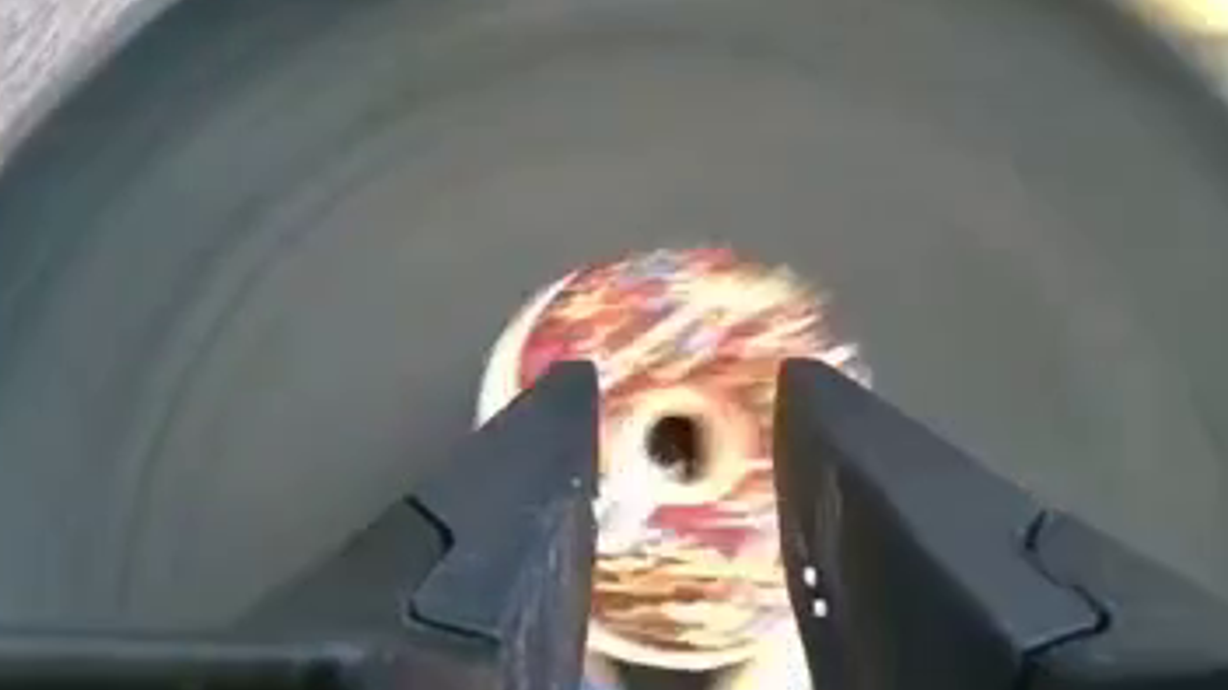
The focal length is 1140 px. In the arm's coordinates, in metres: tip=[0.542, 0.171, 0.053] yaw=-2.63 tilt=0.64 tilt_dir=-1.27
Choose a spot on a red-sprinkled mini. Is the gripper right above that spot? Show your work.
Red-sprinkled mini: at (669, 341)
Spot straight below the gripper: (629, 436)
Offset right in the image ≈ 0.005 m
Offset up in the image ≈ 0.011 m
Image right, in the arm's axes = (cos(yaw), sin(yaw)) = (cos(-2.63), sin(-2.63)) = (-0.872, -0.490)
Image up, in the arm's axes = (-sin(yaw), cos(yaw)) = (0.490, -0.872)
Move = offset right × image right + offset up × image up = 0.005 × (-0.872, -0.490) + 0.011 × (0.490, -0.872) = (0.001, -0.012) m
New position = tip + move = (0.542, 0.171) + (0.001, -0.012) = (0.543, 0.159) m
Distance to move = √(0.001² + (-0.012)²) = 0.012 m
Lined up (within 0.02 m)? 0.012 < 0.02, so yes
